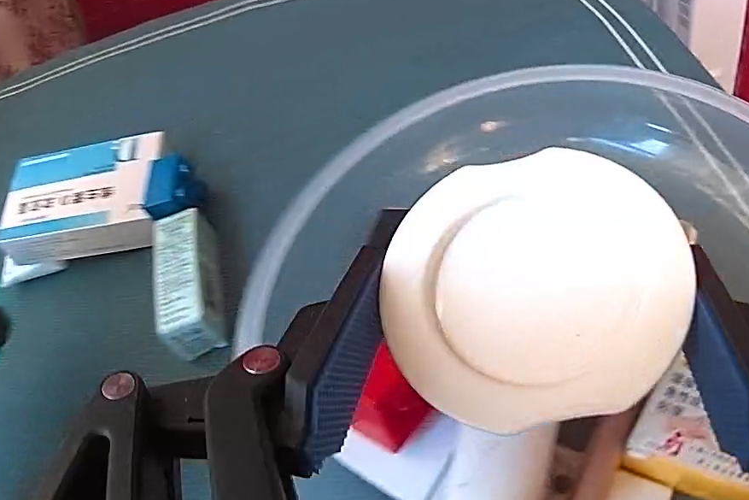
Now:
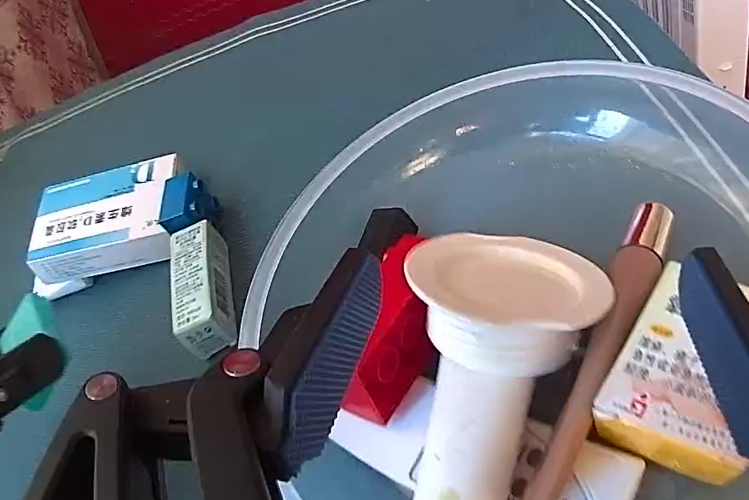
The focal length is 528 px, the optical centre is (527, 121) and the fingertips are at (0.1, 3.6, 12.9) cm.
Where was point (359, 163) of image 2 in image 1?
[373, 157]
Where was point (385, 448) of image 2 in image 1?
[397, 472]
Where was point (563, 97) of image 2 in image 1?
[583, 102]
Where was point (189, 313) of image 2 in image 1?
[176, 311]
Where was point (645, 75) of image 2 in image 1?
[665, 84]
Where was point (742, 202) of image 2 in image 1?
out of view
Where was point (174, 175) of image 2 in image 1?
[160, 156]
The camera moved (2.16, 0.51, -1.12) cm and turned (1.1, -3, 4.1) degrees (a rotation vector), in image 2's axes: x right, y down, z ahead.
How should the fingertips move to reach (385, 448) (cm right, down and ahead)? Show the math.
Same point in image 1: (397, 472)
Lens distortion: too large to triangulate
Depth by eye ≈ 14.4 cm
Right of the camera ≈ -4.6 cm
Down from the camera ≈ 10.7 cm
From the fingertips = (right, down, depth) - fingertips = (-4.6, 10.7, 14.4) - (0.1, 3.6, 12.9) = (-4.7, 7.1, 1.5) cm
Between the fingers? no
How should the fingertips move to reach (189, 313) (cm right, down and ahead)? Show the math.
Same point in image 1: (176, 311)
Lens distortion: too large to triangulate
Depth by eye ≈ 18.7 cm
Right of the camera ≈ -14.9 cm
Down from the camera ≈ 8.5 cm
From the fingertips = (right, down, depth) - fingertips = (-14.9, 8.5, 18.7) - (0.1, 3.6, 12.9) = (-15.0, 4.9, 5.8) cm
Between the fingers? no
